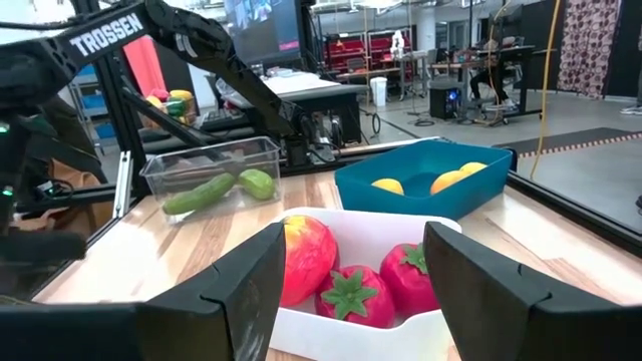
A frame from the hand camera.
Q: Estimate depth: pixel <612, 35>. Report lengths in cm. Tell me briefly.
A: Somewhere near 370.5 cm.
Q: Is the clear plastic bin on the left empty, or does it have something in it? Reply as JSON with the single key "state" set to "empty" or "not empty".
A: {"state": "not empty"}
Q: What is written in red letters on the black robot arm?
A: The lettering on the black robot arm is white, not red, and it reads "TROSSEN".
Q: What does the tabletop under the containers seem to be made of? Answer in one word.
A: Wood
